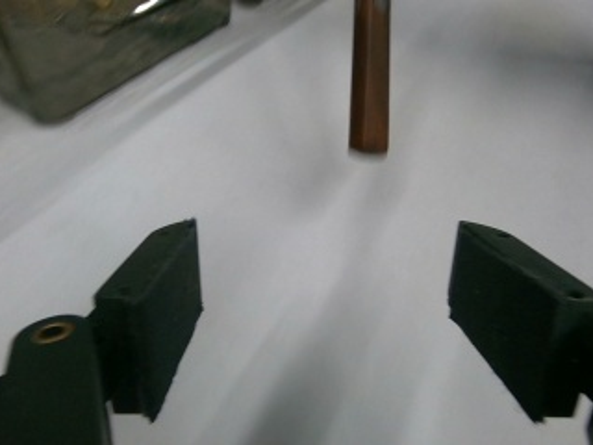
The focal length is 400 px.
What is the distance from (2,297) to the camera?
0.445 feet

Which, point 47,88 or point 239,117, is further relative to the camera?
point 239,117

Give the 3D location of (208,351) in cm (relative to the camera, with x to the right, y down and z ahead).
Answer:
(-3.0, 4.4, 13.6)

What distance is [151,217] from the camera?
6.51 inches

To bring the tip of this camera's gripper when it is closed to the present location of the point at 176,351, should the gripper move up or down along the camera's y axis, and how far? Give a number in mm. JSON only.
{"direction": "down", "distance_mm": 20}

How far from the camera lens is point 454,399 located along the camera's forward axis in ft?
0.46

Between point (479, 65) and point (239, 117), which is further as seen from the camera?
point (479, 65)

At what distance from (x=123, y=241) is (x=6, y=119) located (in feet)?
0.30

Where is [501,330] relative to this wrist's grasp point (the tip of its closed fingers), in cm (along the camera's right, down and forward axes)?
(3.0, 1.3, -3.8)

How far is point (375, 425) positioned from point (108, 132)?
0.558 ft

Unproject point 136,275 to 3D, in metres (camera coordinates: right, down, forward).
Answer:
(-0.030, 0.010, 0.075)

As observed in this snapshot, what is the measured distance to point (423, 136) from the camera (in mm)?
228

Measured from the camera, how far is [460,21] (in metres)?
0.33

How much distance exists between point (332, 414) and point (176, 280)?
0.254 feet

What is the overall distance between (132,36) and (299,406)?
0.19 m

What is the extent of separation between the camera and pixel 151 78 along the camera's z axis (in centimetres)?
22.0

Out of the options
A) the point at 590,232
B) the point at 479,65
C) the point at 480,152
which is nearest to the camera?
the point at 590,232

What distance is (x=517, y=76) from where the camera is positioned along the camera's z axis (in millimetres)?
289

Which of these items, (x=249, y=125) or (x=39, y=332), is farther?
(x=249, y=125)

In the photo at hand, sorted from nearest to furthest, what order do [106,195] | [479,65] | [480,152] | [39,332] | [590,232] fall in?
1. [39,332]
2. [106,195]
3. [590,232]
4. [480,152]
5. [479,65]

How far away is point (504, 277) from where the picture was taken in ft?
0.24

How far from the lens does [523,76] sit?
0.953 ft

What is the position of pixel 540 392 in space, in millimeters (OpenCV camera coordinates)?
(41, 28, 67)

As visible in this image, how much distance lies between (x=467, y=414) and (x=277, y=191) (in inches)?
4.52

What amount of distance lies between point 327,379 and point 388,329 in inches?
1.24

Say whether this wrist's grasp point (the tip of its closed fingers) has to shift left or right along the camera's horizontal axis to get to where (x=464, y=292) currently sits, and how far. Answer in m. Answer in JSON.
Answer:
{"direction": "right", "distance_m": 0.027}

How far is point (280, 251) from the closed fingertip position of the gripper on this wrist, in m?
0.05
